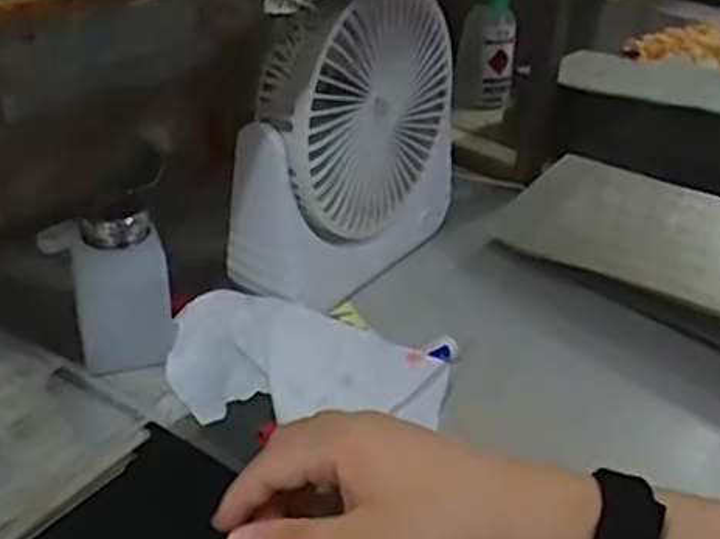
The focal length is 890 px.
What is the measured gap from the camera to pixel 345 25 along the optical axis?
0.524 metres

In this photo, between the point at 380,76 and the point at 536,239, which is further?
the point at 536,239

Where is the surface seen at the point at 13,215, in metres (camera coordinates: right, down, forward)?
(-0.292, -0.046, 0.735)

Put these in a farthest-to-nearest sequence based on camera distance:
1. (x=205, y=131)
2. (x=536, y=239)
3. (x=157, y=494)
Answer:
(x=205, y=131) → (x=536, y=239) → (x=157, y=494)

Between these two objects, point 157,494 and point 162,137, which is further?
point 162,137

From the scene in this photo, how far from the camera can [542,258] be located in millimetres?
642

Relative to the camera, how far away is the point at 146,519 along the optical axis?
0.584 m

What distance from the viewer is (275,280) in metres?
0.568

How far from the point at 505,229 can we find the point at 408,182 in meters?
0.087

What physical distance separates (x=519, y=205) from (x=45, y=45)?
42.3cm

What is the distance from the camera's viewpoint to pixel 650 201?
0.659 metres

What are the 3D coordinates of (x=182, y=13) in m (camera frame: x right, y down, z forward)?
(-0.079, -0.113, 0.388)

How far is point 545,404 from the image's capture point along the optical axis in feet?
1.894

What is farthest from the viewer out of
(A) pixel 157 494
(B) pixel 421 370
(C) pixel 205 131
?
(C) pixel 205 131

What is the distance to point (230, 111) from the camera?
2.489 ft

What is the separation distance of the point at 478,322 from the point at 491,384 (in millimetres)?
42

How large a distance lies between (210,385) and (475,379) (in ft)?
0.589

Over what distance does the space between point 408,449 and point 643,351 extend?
0.867ft

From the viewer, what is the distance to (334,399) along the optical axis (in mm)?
502

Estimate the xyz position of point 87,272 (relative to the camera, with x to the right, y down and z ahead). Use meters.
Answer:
(-0.156, 0.002, 0.503)

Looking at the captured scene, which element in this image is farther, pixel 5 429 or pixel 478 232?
pixel 478 232

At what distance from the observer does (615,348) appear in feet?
1.953

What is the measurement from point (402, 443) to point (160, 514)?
25.6 cm
